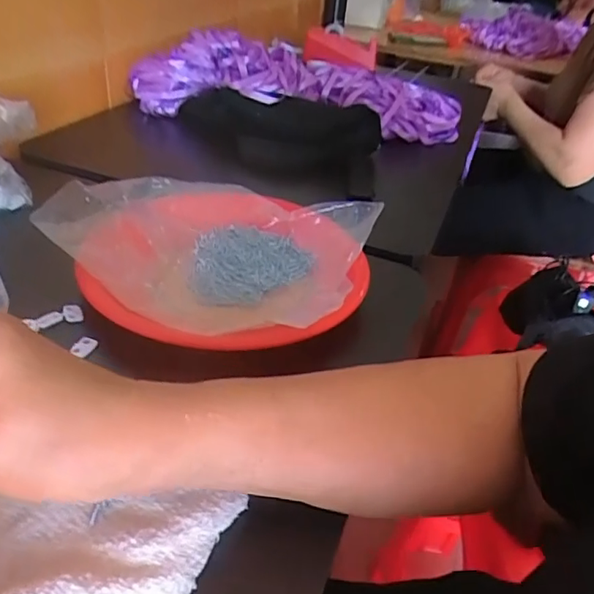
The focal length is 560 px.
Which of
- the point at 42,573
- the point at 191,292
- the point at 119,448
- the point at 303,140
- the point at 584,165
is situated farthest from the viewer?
the point at 584,165

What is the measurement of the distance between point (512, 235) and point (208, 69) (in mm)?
730

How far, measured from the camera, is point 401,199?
2.210ft

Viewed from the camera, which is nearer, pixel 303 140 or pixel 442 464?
pixel 442 464

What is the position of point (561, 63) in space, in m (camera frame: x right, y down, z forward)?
(0.736, -0.650, 1.553)

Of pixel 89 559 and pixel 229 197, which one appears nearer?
pixel 89 559

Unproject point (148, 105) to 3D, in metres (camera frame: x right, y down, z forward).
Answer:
(-0.208, -0.267, 0.780)

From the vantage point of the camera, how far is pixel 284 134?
26.83 inches

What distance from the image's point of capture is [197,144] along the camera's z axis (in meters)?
0.752

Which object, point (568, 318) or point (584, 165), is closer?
point (568, 318)

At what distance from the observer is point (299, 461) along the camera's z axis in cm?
25.9

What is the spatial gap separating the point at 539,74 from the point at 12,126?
4.617 feet

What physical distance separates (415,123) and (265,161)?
0.921 ft

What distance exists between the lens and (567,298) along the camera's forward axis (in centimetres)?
92.7

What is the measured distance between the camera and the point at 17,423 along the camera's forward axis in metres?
0.191

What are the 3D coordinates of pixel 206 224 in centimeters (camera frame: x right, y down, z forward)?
(-8.5, -6.8, 52.4)

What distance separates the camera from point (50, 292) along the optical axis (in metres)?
0.549

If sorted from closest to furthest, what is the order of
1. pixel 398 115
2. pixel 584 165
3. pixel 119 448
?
pixel 119 448 < pixel 398 115 < pixel 584 165

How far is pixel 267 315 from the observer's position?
0.437 m

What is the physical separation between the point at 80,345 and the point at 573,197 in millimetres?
1011

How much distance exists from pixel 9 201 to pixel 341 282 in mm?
323

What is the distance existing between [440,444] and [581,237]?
1052 millimetres

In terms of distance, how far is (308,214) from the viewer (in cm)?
52.7
